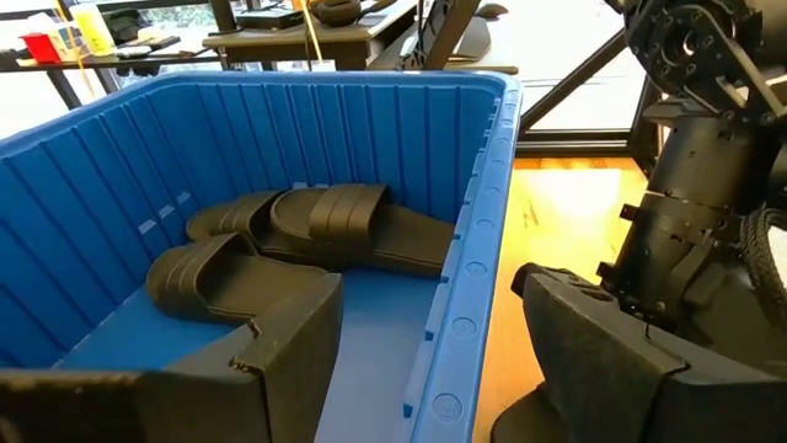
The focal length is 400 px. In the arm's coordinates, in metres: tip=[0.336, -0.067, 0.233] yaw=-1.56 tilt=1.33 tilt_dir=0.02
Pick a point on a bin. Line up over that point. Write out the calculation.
Bin: pixel (198, 139)
Spot straight below the gripper: (434, 351)
Gap right in the image ~ -0.222 m
Gap up in the image ~ 0.311 m
Image right, in the arm's axes = (cos(yaw), sin(yaw)) = (cos(-1.56), sin(-1.56)) = (0.011, -1.000)
Image up, in the arm's axes = (-sin(yaw), cos(yaw)) = (1.000, 0.011)
Move = gap right * image right + gap up * image up = -0.222 * (0.011, -1.000) + 0.311 * (1.000, 0.011) = (0.309, 0.225) m
New position = tip + move = (0.336, -0.067) + (0.309, 0.225) = (0.645, 0.158) m
Distance to move = sqrt(0.309**2 + 0.225**2) = 0.382 m
Lined up already (within 0.02 m)? 0.382 >= 0.02, so no
